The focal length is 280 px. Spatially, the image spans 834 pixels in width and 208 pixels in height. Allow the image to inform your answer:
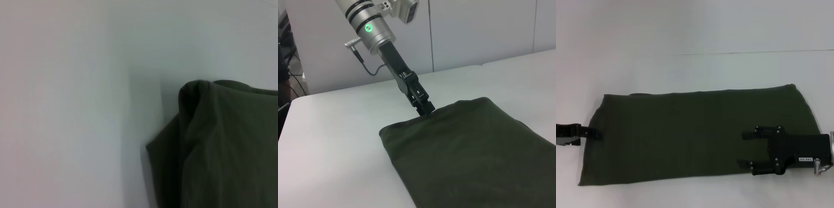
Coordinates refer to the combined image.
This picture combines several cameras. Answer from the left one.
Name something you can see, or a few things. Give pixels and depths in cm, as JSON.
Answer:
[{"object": "cloth", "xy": [232, 152], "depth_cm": 25.3}]

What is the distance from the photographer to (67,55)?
223mm

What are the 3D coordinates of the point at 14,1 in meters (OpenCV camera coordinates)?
(-0.097, -0.080, 0.220)

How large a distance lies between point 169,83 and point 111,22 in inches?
3.09

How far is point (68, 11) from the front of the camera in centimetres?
24.1

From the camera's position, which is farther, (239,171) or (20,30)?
(239,171)

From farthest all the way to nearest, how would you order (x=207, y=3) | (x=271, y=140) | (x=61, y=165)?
(x=207, y=3) → (x=271, y=140) → (x=61, y=165)

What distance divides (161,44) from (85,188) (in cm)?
15.9

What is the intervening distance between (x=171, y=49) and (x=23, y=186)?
0.186 metres

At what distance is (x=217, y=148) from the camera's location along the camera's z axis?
0.796 ft

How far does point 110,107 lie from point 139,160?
0.048m

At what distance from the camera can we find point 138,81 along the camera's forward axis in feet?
0.811

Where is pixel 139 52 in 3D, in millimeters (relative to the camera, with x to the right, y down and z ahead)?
(0, -49, 261)

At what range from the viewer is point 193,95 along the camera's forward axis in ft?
0.832

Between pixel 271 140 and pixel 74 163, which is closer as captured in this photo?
pixel 74 163

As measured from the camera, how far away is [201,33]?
317mm

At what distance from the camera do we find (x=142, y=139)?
226mm

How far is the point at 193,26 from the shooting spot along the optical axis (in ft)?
1.033
